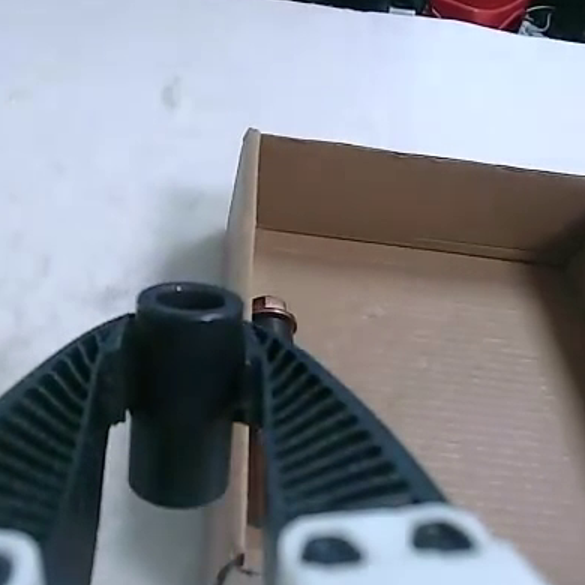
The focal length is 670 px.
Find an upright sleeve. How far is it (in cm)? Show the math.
Position in the image: (183, 395)
Opposite edges: (125, 395), (242, 395)
Apparent size = 242 - 125 = 117 px
Physical size ~ 2.1 cm
Distance = focal length * physical size / apparent size = 670 * 2.1 / 117 = 12.0 cm
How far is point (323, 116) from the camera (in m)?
0.343
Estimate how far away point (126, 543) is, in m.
0.192
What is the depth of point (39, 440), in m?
0.096
